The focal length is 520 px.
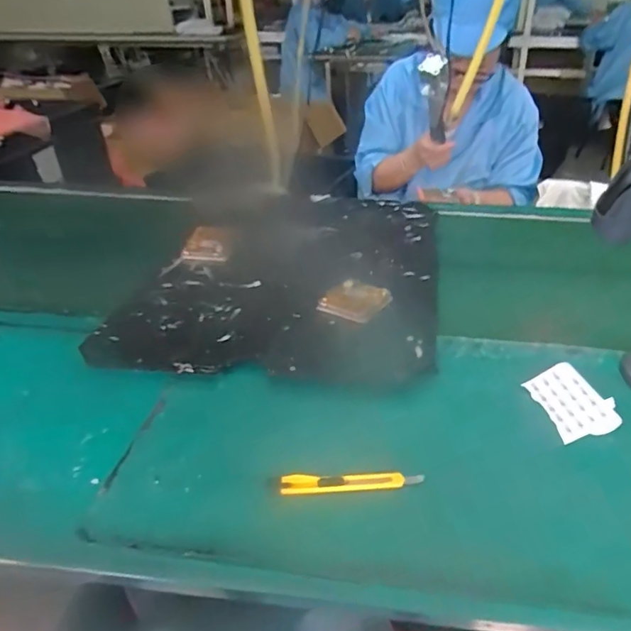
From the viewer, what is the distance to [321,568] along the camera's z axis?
41.7cm

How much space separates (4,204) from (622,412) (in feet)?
4.098

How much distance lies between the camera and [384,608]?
39.3cm

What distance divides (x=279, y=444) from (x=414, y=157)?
855 mm

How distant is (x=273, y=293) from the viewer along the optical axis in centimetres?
75.9

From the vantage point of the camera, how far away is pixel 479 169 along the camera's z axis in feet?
4.401

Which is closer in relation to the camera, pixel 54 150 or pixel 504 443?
pixel 504 443

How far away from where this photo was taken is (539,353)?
0.615 meters

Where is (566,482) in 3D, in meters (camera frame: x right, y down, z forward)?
(0.239, 0.159, 0.465)

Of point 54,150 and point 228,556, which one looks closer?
point 228,556

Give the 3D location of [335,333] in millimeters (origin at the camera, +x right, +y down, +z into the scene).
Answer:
(28, 25, 671)

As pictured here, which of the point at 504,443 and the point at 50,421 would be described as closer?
the point at 504,443

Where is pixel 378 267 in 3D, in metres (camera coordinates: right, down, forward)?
(0.101, -0.073, 0.808)

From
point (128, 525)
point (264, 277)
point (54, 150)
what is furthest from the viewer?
point (54, 150)

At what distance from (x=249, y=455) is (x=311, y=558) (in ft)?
0.428

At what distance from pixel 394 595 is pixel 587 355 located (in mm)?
385

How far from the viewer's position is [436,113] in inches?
40.46

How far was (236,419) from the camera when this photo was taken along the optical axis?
56.1 cm

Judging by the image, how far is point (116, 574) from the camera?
436mm

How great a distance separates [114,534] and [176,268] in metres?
0.472

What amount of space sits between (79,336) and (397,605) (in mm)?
526

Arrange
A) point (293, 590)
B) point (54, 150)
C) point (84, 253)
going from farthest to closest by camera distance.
point (54, 150) > point (84, 253) > point (293, 590)

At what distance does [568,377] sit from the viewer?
0.548 meters
